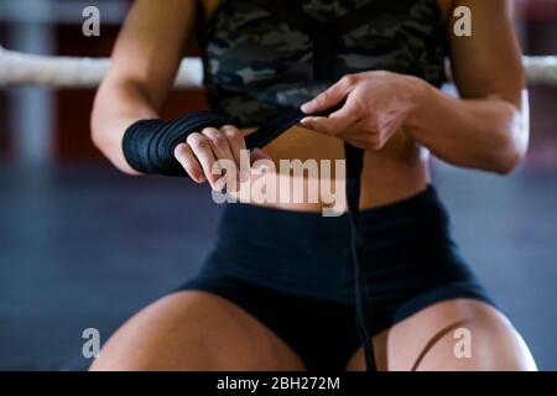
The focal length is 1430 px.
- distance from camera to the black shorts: 1.80 m
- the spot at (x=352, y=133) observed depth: 1.58 m
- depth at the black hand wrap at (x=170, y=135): 1.55 m
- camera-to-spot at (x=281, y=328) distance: 1.79 m
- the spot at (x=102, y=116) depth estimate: 1.85 m
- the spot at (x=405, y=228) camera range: 1.80 m
